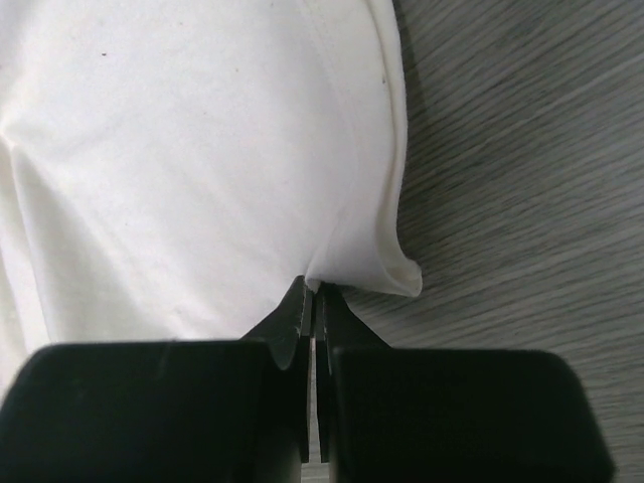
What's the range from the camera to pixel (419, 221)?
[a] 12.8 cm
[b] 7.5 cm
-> [a] 12.8 cm
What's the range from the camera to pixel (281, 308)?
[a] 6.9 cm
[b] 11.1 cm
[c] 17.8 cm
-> [b] 11.1 cm
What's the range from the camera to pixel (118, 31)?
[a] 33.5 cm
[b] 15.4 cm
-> [b] 15.4 cm
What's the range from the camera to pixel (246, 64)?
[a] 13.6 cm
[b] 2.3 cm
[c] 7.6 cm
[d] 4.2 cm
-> [a] 13.6 cm
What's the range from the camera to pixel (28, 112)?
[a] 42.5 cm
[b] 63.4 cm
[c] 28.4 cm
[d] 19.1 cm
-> [d] 19.1 cm
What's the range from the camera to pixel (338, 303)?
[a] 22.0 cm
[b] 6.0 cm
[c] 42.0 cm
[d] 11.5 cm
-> [d] 11.5 cm
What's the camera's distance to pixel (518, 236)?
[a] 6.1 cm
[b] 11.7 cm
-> [b] 11.7 cm
